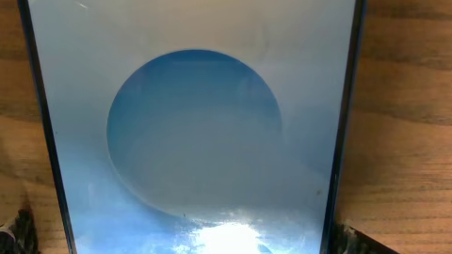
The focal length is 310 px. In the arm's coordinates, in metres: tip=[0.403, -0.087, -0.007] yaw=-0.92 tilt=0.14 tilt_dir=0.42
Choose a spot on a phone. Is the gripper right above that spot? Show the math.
Phone: pixel (193, 55)
Going straight down, the gripper lands at: (179, 241)
Error right in the image ≈ 0.002 m
Error up in the image ≈ 0.056 m
Image right, in the arm's axes = (cos(yaw), sin(yaw)) = (cos(-0.92), sin(-0.92)) = (0.606, -0.796)
Image up, in the arm's axes = (-sin(yaw), cos(yaw)) = (0.796, 0.606)
Move = error right * image right + error up * image up = 0.002 * (0.606, -0.796) + 0.056 * (0.796, 0.606) = (0.046, 0.032) m
Goal = tip + move = (0.403, -0.087) + (0.046, 0.032) = (0.449, -0.055) m
Length of the move = sqrt(0.046^2 + 0.032^2) = 0.056 m
Lined up (within 0.02 m)? 0.056 >= 0.02, so no
